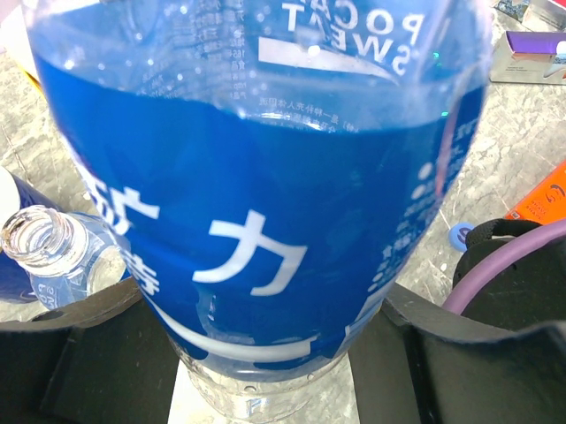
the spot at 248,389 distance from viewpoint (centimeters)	9.8
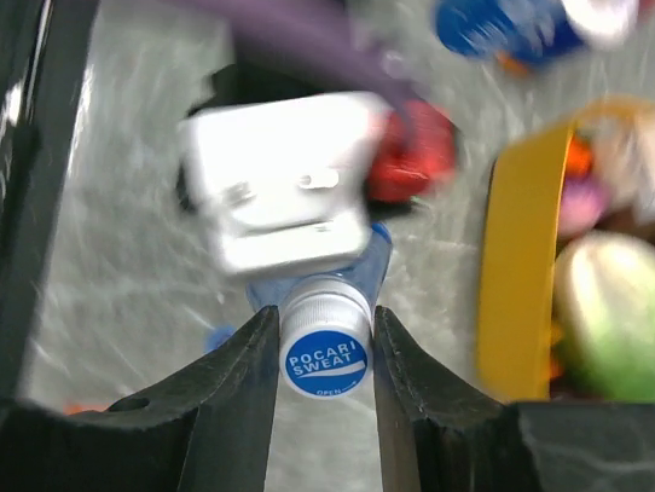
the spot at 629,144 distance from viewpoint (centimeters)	42.6
